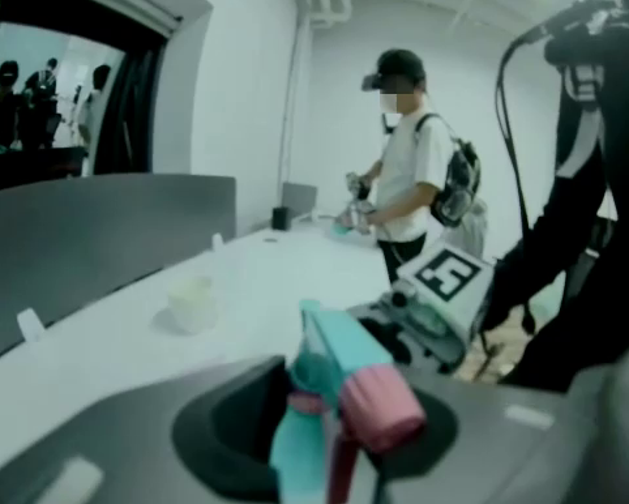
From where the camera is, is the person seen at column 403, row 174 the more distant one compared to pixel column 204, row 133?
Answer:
Yep
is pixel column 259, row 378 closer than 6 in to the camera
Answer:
Yep
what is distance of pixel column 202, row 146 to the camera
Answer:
27.1 in
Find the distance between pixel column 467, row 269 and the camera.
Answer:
6.3 in
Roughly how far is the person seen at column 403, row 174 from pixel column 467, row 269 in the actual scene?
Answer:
30.9 in
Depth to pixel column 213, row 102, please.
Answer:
26.3 in
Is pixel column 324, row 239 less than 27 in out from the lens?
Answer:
Nope
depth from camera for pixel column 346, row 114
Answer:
65.1 in
